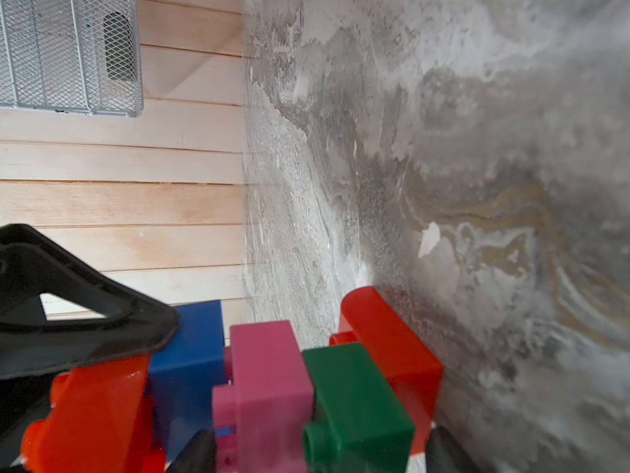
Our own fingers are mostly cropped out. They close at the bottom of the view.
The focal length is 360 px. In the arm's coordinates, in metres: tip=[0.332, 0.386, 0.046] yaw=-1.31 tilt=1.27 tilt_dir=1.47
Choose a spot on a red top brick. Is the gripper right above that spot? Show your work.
Red top brick: at (91, 446)
Going straight down, the gripper lands at: (440, 425)
Error right in the image ≈ -0.003 m
Error up in the image ≈ 0.010 m (as if seen from straight overhead; perspective puts the point's pixel below the landing spot)
Image right, in the arm's axes = (cos(yaw), sin(yaw)) = (cos(-1.31), sin(-1.31)) = (0.258, -0.966)
Image up, in the arm's axes = (-sin(yaw), cos(yaw)) = (0.966, 0.258)
Move = error right × image right + error up × image up = -0.003 × (0.258, -0.966) + 0.010 × (0.966, 0.258) = (0.009, 0.005) m
Goal = tip + move = (0.332, 0.386) + (0.009, 0.005) = (0.341, 0.391) m
Length of the move = √(0.009² + 0.005²) = 0.010 m
Lined up (within 0.02 m)? 0.010 < 0.02, so yes
